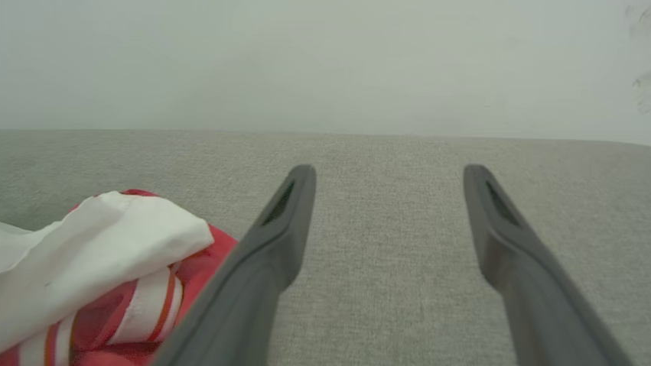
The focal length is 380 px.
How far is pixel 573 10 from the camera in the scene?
445mm

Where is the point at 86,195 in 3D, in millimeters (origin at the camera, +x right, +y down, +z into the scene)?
(-193, 9, 334)

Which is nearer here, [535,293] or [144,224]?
[535,293]

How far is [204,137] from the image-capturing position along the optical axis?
429 millimetres

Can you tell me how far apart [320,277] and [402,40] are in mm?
397

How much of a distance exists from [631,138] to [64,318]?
0.700 metres

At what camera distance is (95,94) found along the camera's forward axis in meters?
0.647

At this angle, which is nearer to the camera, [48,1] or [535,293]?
[535,293]

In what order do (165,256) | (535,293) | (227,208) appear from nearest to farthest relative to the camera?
1. (535,293)
2. (165,256)
3. (227,208)

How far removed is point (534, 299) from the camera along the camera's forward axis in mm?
65

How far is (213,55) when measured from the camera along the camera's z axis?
0.574 m

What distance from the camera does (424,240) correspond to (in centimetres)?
25.1

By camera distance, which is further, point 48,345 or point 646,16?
point 646,16

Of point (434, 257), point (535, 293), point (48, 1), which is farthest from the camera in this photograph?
point (48, 1)

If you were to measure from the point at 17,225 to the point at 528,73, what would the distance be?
59.0cm

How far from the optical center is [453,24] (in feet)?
1.592

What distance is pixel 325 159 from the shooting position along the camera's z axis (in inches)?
14.15

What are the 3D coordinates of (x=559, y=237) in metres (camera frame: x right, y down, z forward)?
(0.166, 0.040, 0.245)

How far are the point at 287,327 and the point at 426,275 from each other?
0.282 feet

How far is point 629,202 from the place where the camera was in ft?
0.895

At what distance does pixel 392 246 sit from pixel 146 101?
538mm

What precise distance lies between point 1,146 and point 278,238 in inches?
19.84

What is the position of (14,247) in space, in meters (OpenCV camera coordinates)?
(-0.122, 0.025, 0.164)
